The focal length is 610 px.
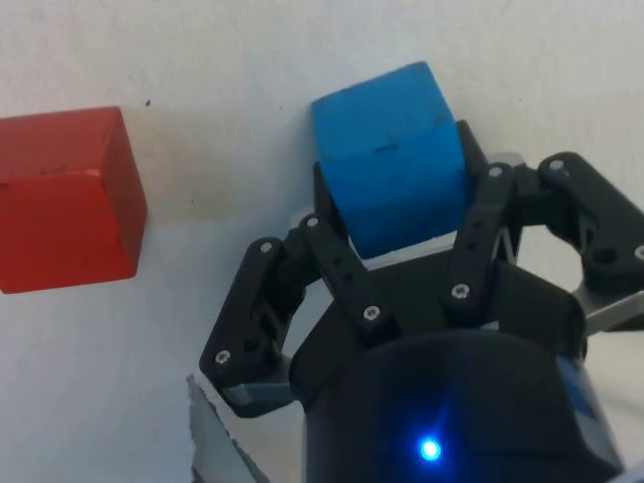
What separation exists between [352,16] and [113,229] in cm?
11.8

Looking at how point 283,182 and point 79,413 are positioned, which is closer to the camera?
point 283,182

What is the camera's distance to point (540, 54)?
25.1cm

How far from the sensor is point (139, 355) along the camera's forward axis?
329 millimetres

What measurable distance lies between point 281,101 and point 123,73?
0.061 m

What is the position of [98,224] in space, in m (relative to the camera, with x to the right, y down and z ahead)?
(-0.079, -0.010, 0.215)

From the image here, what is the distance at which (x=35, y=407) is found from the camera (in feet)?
1.129

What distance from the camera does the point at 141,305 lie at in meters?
0.307

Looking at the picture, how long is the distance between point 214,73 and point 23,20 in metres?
0.068

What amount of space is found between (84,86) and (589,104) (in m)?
0.209

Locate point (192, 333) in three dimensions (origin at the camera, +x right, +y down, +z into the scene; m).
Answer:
(-0.069, 0.043, 0.324)

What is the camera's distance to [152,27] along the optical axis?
224 millimetres

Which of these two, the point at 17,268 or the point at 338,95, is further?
the point at 338,95

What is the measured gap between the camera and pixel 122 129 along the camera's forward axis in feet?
0.786

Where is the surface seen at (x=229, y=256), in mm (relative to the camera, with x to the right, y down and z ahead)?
(-45, 2, 295)

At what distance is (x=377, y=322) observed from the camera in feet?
0.443

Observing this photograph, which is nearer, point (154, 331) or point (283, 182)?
point (283, 182)

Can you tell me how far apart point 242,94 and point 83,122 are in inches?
2.39

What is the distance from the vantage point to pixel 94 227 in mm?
216

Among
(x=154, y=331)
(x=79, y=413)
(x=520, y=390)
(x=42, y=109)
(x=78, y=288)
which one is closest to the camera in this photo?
(x=520, y=390)

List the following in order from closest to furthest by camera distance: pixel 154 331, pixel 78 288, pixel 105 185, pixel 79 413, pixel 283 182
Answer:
pixel 105 185 → pixel 283 182 → pixel 78 288 → pixel 154 331 → pixel 79 413

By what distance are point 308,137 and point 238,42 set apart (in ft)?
0.159

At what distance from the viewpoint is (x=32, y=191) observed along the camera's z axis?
0.669 ft
